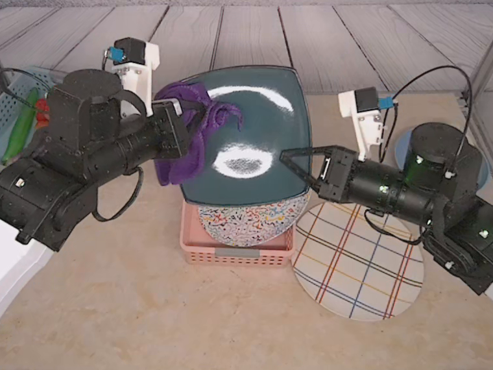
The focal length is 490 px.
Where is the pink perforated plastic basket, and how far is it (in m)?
(197, 244), 0.970 m
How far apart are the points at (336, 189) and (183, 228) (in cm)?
40.3
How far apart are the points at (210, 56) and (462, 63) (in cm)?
62.1
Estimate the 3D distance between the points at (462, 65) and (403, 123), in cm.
22.9
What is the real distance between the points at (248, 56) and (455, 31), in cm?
48.3
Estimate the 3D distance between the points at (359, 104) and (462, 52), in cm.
72.8
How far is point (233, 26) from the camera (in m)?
1.12
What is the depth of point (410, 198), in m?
0.56
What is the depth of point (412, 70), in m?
1.22
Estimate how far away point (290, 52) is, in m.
1.18
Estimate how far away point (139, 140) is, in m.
0.54
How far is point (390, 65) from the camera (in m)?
1.22
